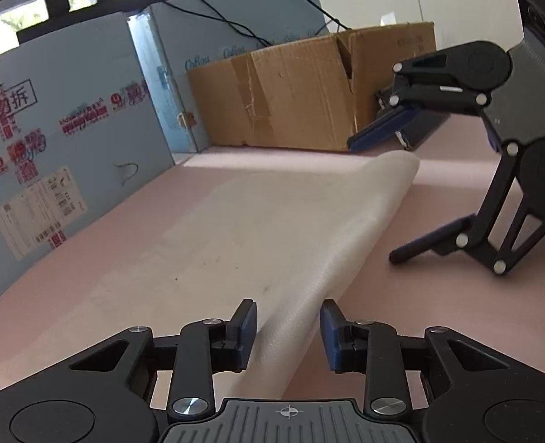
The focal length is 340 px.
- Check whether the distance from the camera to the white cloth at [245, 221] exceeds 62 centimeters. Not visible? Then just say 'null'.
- nope
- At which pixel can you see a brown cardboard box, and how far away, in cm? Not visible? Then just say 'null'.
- [290, 94], 39.6 centimeters
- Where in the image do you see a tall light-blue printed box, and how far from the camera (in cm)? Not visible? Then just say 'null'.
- [41, 130], 36.6 centimeters
